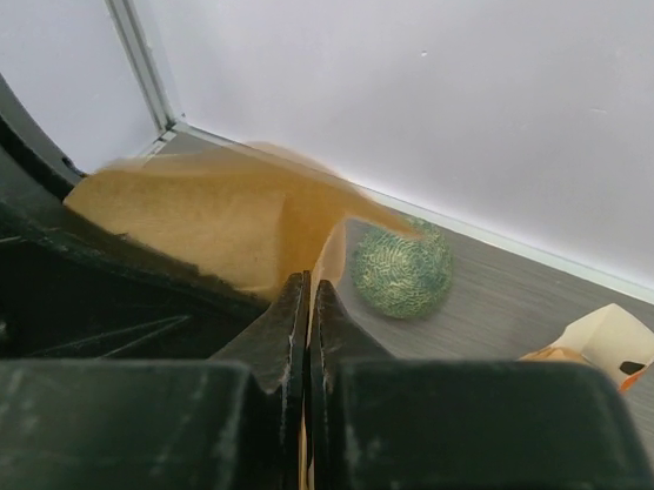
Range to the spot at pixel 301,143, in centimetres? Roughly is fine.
Relative to the camera, the spot at pixel 301,143 sits at a depth of 74 centimetres.
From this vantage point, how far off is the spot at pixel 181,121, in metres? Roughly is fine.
The spot at pixel 181,121 sits 0.85 metres from the camera.
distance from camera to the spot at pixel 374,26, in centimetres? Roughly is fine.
The spot at pixel 374,26 is at a depth of 53 centimetres.
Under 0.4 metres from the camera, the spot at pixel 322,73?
no
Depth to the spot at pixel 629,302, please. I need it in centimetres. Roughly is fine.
The spot at pixel 629,302 is at a depth of 58 centimetres.
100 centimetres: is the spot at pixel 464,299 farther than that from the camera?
no
